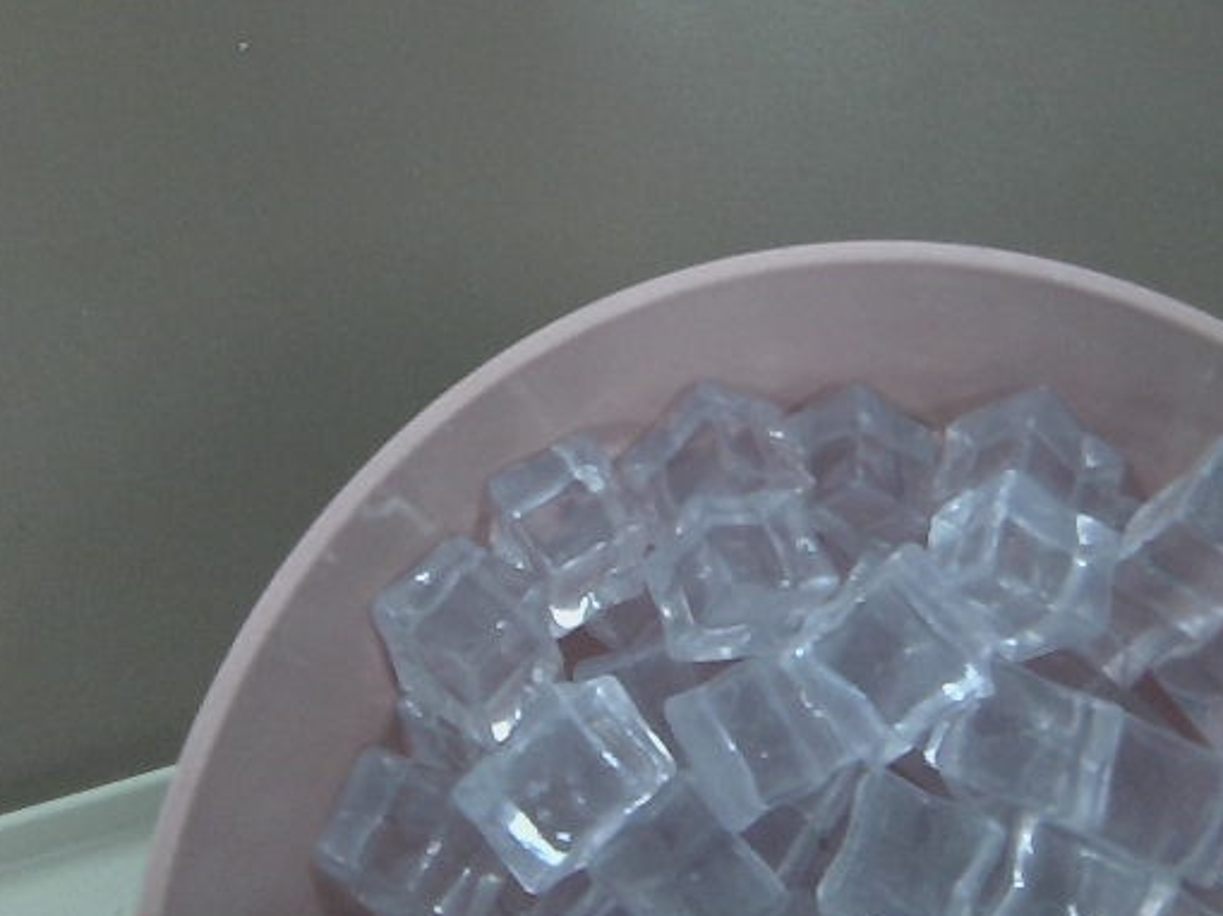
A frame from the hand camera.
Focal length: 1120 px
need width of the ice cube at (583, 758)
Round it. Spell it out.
Three centimetres.
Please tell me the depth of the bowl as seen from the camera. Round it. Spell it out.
Eighteen centimetres.
